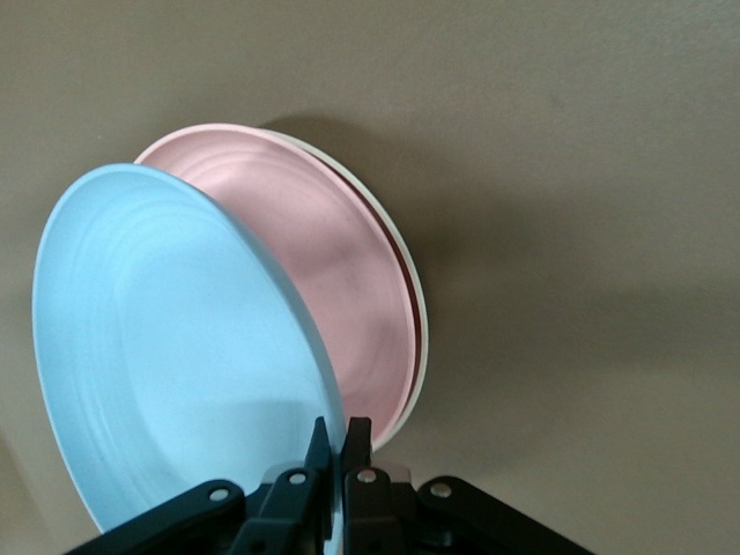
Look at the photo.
<question>distance camera the point at (480,377)
No need to be exact.</question>
<answer>9 in</answer>
<question>The point at (222,86) and the point at (106,450): distance? No need to be exact.</question>
<answer>8 in</answer>
<question>Give the depth of the point at (128,39) relative to the camera. No need to be exact.</question>
<answer>10 in</answer>
<question>What's the distance to the point at (106,450) from the camera position? No need to be exact.</question>
<answer>9 in</answer>
<question>Is it the case that the point at (402,459) is closer to the camera than the point at (489,346)?</question>
<answer>nope</answer>
<question>What's the distance from my viewpoint to the point at (67,66)? No need to be exact.</question>
<answer>11 in</answer>
<question>I'd like the distance from the camera to the point at (222,86). No need to be exact.</question>
<answer>10 in</answer>
